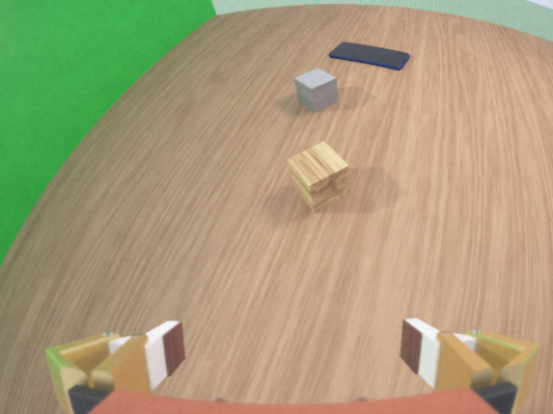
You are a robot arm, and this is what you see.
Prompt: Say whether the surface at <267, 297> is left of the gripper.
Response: yes

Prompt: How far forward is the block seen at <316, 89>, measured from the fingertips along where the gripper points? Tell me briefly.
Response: 10.4 in from the fingertips.

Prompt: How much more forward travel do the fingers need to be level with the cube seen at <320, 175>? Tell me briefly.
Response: Approx. 6.6 in.

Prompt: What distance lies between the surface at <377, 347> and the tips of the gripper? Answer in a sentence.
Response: The gap is 5.8 in.

